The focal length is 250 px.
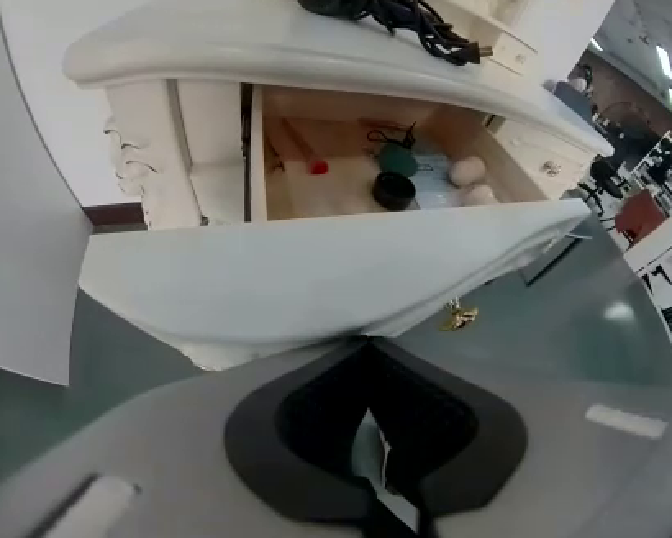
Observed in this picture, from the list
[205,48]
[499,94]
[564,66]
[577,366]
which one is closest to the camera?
[205,48]

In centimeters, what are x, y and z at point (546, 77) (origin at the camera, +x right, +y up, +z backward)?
(81.2, 70.9, -56.9)

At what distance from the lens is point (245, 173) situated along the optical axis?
0.259 m

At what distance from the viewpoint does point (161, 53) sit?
0.384ft

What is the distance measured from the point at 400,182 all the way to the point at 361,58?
0.472 feet

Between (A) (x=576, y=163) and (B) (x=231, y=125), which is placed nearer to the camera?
(B) (x=231, y=125)

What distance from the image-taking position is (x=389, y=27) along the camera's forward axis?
21.1 centimetres

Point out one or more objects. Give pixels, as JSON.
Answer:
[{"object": "small brass handle", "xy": [459, 319]}]

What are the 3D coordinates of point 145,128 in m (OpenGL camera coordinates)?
(-0.182, 0.120, -0.178)

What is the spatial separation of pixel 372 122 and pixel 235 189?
22.0 cm

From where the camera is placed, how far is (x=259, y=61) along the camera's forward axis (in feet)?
0.437

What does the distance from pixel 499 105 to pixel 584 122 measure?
490mm

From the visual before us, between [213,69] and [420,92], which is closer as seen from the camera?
[213,69]

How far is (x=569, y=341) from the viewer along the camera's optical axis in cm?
99.2

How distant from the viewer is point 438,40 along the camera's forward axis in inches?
7.59

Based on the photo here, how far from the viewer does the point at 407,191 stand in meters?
0.261

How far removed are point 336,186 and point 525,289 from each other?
4.121ft

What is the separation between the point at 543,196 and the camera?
0.717 feet
